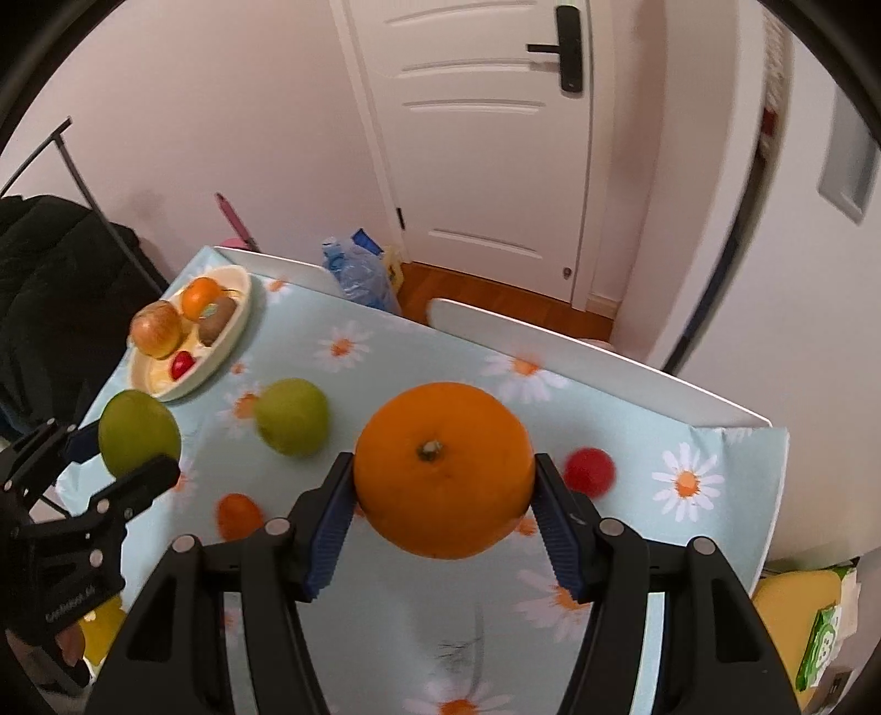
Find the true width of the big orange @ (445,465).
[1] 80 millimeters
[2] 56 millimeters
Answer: 2
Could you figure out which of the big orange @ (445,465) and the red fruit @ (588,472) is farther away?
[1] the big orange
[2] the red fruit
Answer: 2
